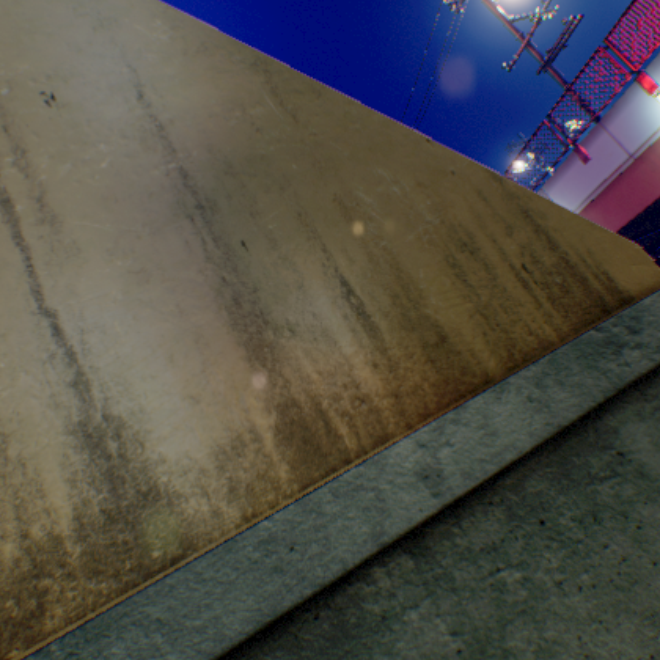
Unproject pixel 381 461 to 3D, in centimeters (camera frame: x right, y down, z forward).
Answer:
(12, 31, 125)

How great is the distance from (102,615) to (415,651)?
26.6 inches

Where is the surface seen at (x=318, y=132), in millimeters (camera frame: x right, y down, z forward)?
(-44, -721, 1776)

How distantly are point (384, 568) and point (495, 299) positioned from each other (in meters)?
0.88

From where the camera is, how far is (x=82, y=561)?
1.15 metres

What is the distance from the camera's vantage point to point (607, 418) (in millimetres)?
1506

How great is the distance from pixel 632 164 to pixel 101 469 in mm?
15440

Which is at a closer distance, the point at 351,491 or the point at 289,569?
the point at 289,569

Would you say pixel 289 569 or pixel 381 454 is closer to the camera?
pixel 289 569

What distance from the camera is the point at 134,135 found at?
1.62 m

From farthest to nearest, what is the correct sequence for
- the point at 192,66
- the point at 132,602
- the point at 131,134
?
the point at 192,66 > the point at 131,134 > the point at 132,602

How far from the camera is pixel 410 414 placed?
1435 mm

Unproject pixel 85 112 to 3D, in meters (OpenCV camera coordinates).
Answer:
(-0.82, -0.74, 1.62)

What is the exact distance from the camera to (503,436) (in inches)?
52.8

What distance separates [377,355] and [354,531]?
50cm

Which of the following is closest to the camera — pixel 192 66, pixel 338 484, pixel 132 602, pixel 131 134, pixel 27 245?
pixel 132 602

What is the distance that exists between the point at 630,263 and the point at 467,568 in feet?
4.02

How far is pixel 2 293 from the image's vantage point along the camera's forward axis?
134 cm

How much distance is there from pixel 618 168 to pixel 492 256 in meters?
14.5

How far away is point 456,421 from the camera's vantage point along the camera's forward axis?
1331 millimetres

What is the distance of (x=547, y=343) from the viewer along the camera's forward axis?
1.61 meters

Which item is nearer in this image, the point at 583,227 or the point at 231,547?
the point at 231,547

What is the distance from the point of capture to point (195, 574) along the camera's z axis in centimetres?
109
